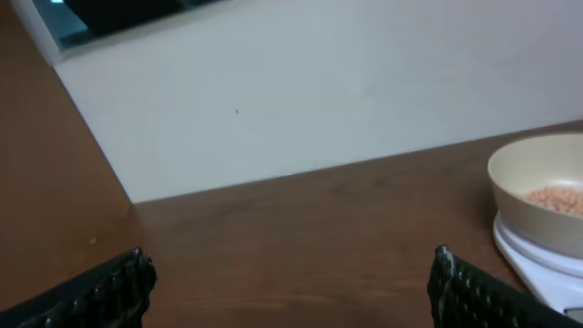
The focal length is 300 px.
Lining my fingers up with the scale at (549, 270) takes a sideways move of 26 cm right.
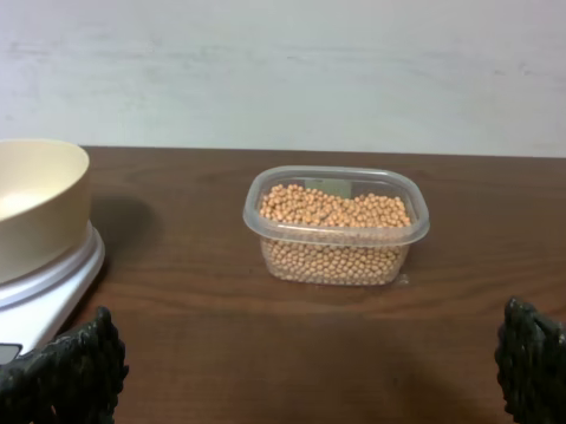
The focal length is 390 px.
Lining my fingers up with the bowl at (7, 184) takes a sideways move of 29 cm left.
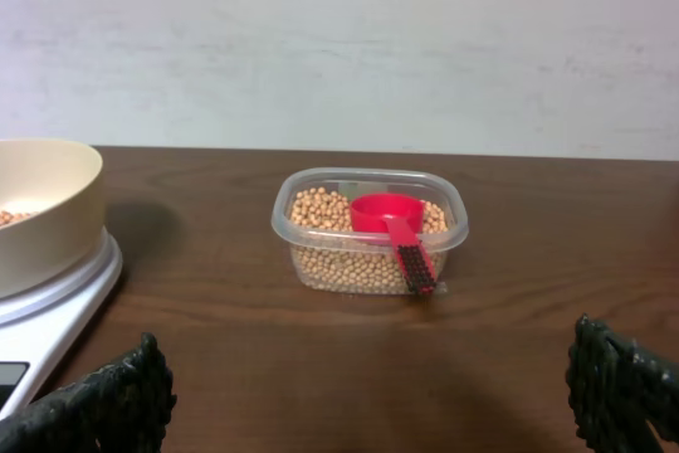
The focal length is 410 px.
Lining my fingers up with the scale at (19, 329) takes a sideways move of 23 cm left.
